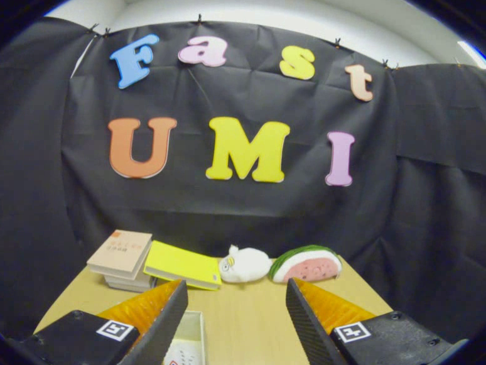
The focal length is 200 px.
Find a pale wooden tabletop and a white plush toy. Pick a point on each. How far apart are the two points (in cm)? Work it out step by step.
Pale wooden tabletop: at (247, 346), depth ≈ 38.8 cm
White plush toy: at (245, 264), depth ≈ 67.8 cm
Offset across the image ≈ 17.5 cm
Depth offset = 67.8 - 38.8 = 29.0 cm
Straight-line distance = sqrt(offset across the image^2 + depth offset^2) = sqrt(17.5^2 + 29.0^2) = 33.9 cm
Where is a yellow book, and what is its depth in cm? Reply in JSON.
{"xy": [181, 264], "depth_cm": 62.1}
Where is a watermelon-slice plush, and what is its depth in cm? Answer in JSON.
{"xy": [307, 264], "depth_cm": 68.2}
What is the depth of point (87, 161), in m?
0.76
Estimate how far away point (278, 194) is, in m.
0.91
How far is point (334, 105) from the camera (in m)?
0.82
